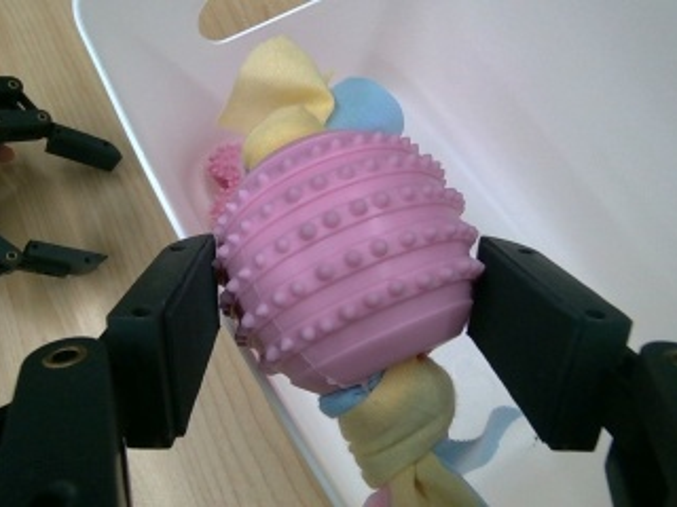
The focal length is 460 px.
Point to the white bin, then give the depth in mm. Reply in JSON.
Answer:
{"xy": [538, 96], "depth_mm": 229}

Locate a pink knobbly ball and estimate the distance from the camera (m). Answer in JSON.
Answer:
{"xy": [348, 275], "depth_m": 0.082}

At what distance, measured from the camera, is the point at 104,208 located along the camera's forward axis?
0.928ft

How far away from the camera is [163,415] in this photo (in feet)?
0.235

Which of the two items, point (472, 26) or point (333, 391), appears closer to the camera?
point (333, 391)

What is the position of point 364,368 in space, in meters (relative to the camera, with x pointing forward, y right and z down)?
(0.084, 0.005, 0.021)

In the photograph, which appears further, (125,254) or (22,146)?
(22,146)

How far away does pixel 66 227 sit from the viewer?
10.92 inches

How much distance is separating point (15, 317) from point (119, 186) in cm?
9.9

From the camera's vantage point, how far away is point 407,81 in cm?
29.3

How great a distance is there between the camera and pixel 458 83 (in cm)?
26.8

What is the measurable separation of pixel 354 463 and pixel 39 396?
7.63 inches

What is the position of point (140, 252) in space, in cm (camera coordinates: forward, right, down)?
(27.3, -12.1, -0.1)

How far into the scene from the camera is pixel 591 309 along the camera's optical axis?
74 millimetres

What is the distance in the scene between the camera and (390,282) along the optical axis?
8.1 cm

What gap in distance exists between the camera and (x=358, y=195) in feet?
0.281

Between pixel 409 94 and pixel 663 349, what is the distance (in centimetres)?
25.5
